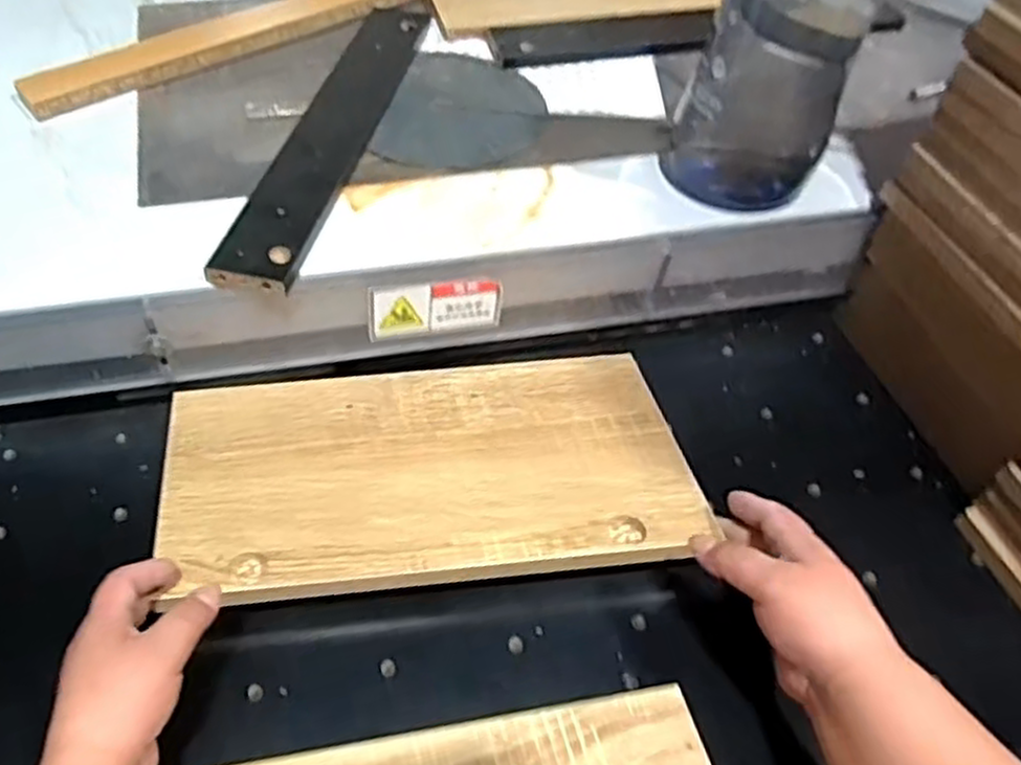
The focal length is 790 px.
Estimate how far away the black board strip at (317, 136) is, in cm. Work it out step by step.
Edge pixels: (420, 3), (240, 288)
True size ≈ 27.5 cm
Size in pixels = √((420 - 240)² + (288 - 3)²) = 337 px
Depth = focal length · true size / size in pixels = 790 · 27.5 / 337 = 64.5 cm
